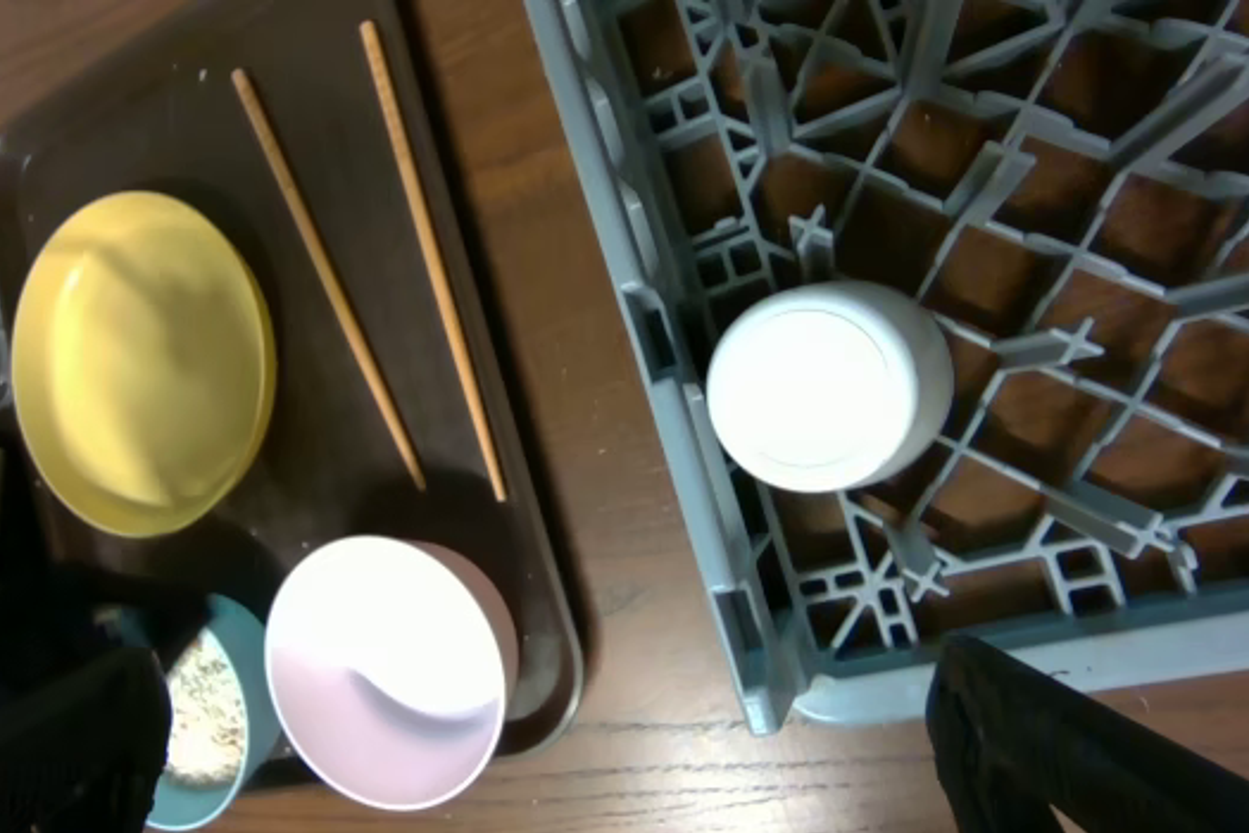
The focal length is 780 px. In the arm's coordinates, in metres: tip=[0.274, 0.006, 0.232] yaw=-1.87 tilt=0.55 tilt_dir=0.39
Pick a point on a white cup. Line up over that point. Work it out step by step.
White cup: pixel (829, 393)
Where the gripper would land: (709, 536)
Error right in the picture ~ 0.032 m
Error up in the picture ~ 0.042 m
Picture right, in the arm's axes = (cos(yaw), sin(yaw)) = (cos(-1.87), sin(-1.87)) = (-0.295, -0.956)
Picture up, in the arm's axes = (-sin(yaw), cos(yaw)) = (0.956, -0.295)
Move = error right * picture right + error up * picture up = 0.032 * (-0.295, -0.956) + 0.042 * (0.956, -0.295) = (0.031, -0.043) m
Goal = tip + move = (0.274, 0.006) + (0.031, -0.043) = (0.305, -0.037) m
Length of the move = sqrt(0.031**2 + (-0.043)**2) = 0.053 m
Lined up before moving (within 0.02 m)? 0.053 >= 0.02, so no
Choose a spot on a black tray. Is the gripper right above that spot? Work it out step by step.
Black tray: pixel (141, 127)
Where the gripper would land: (709, 536)
Error right in the picture ~ -0.328 m
Error up in the picture ~ 0.194 m
Picture right, in the arm's axes = (cos(yaw), sin(yaw)) = (cos(-1.87), sin(-1.87)) = (-0.295, -0.956)
Picture up, in the arm's axes = (-sin(yaw), cos(yaw)) = (0.956, -0.295)
Move = error right * picture right + error up * picture up = -0.328 * (-0.295, -0.956) + 0.194 * (0.956, -0.295) = (0.282, 0.256) m
Goal = tip + move = (0.274, 0.006) + (0.282, 0.256) = (0.556, 0.262) m
Length of the move = sqrt(0.282**2 + 0.256**2) = 0.381 m
Lined up (within 0.02 m)? 0.381 >= 0.02, so no
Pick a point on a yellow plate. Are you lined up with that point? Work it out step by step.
Yellow plate: pixel (141, 336)
Where the gripper would land: (709, 536)
Error right in the picture ~ -0.329 m
Error up in the picture ~ 0.076 m
Picture right, in the arm's axes = (cos(yaw), sin(yaw)) = (cos(-1.87), sin(-1.87)) = (-0.295, -0.956)
Picture up, in the arm's axes = (-sin(yaw), cos(yaw)) = (0.956, -0.295)
Move = error right * picture right + error up * picture up = -0.329 * (-0.295, -0.956) + 0.076 * (0.956, -0.295) = (0.170, 0.292) m
Goal = tip + move = (0.274, 0.006) + (0.170, 0.292) = (0.444, 0.298) m
Length of the move = sqrt(0.170**2 + 0.292**2) = 0.338 m
Lined up (within 0.02 m)? 0.338 >= 0.02, so no
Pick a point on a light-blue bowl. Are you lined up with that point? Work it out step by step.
Light-blue bowl: pixel (189, 808)
Where the gripper would land: (709, 536)
Error right in the picture ~ -0.270 m
Error up in the picture ~ -0.167 m
Picture right, in the arm's axes = (cos(yaw), sin(yaw)) = (cos(-1.87), sin(-1.87)) = (-0.295, -0.956)
Picture up, in the arm's axes = (-sin(yaw), cos(yaw)) = (0.956, -0.295)
Move = error right * picture right + error up * picture up = -0.270 * (-0.295, -0.956) + (-0.167) * (0.956, -0.295) = (-0.080, 0.307) m
Goal = tip + move = (0.274, 0.006) + (-0.080, 0.307) = (0.194, 0.313) m
Length of the move = sqrt((-0.080)**2 + 0.307**2) = 0.317 m
Lined up (within 0.02 m)? 0.317 >= 0.02, so no
